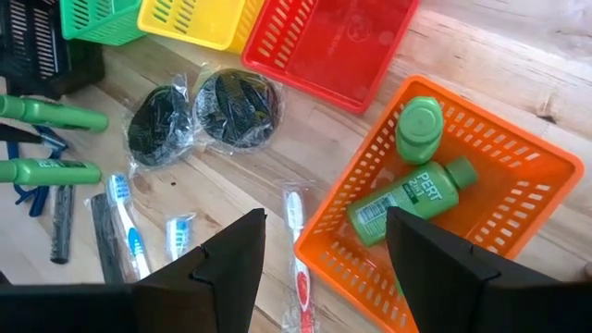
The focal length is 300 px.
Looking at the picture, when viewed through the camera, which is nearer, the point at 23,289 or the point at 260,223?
the point at 23,289

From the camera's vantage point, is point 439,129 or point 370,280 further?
point 370,280

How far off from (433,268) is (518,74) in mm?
222

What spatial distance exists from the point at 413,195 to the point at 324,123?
0.10 m

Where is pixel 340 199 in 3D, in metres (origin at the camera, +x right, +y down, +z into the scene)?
(0.030, 0.024, 0.231)

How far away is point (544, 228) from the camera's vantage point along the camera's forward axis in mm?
216

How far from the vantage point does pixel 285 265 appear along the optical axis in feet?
0.93

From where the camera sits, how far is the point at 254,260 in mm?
88

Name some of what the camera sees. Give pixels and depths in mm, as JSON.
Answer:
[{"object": "orange basket", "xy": [519, 176], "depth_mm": 213}]

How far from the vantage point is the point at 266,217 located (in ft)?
0.96

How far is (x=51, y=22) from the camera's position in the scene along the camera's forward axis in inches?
15.77

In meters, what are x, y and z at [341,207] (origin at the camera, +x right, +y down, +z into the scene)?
(0.033, 0.033, 0.246)

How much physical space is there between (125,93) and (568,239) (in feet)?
1.50

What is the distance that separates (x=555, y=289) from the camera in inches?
1.72

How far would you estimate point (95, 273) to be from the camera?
37.1 cm

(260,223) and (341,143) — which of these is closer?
(260,223)

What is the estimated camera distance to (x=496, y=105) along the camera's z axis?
0.23 m

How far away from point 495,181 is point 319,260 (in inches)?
5.72
